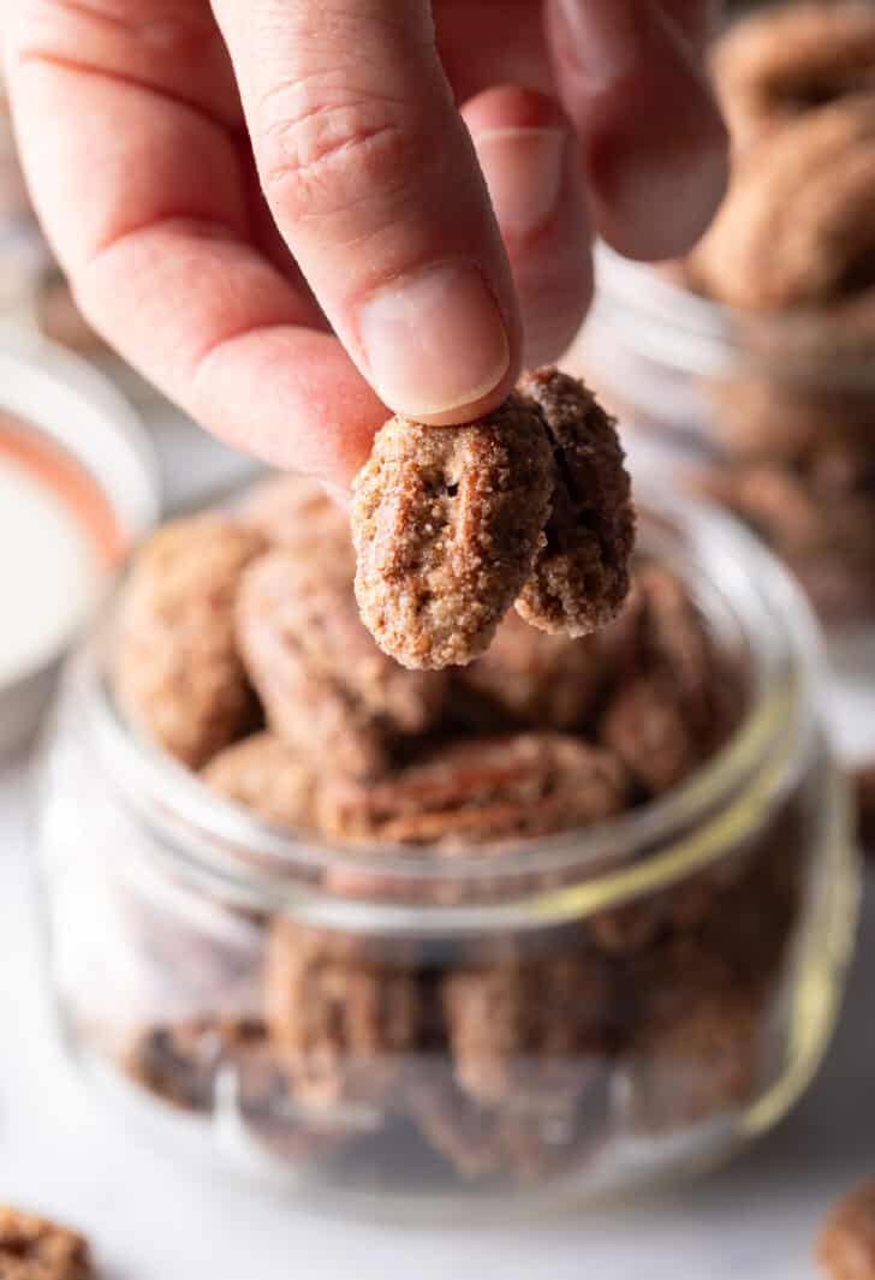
[request] How far does the jar rim near (584, 852) lie from the point of view of this shot?
[reply] Roughly 324 mm from the viewpoint.
[request] How far does the clear glass jar near (465, 950) lie from the point of view of this shot?
[reply] Roughly 326 mm from the viewpoint.
[request] How far does the surface at (120, 833) lie from the point of view of this shot?
[reply] Roughly 347 mm from the viewpoint.
[request] How far does the candied pecan near (483, 792) lie from the point of view of this shot?
[reply] Roughly 325 mm from the viewpoint.
[request] How far does the surface at (680, 701) lie from the point of view of this shot?
[reply] Roughly 339 mm from the viewpoint.
[request] How far does the surface at (88, 707) lie from the point of view of this shot?
[reply] Roughly 348 mm from the viewpoint.
